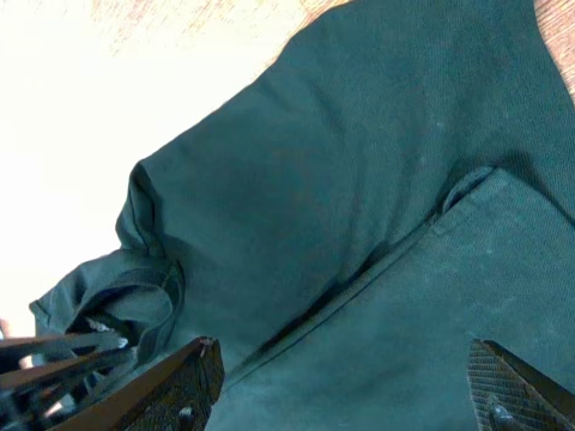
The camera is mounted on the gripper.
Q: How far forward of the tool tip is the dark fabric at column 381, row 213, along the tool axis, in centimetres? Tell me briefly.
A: 14.4 centimeters from the fingertips.
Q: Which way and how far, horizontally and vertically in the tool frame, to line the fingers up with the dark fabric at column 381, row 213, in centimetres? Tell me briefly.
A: Go 2.1 centimeters to the right and 2.7 centimeters down.
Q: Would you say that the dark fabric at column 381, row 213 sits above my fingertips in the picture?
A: Yes.
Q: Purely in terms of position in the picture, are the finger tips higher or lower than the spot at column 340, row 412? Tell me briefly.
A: In the picture, the finger tips appear higher than the spot at column 340, row 412.
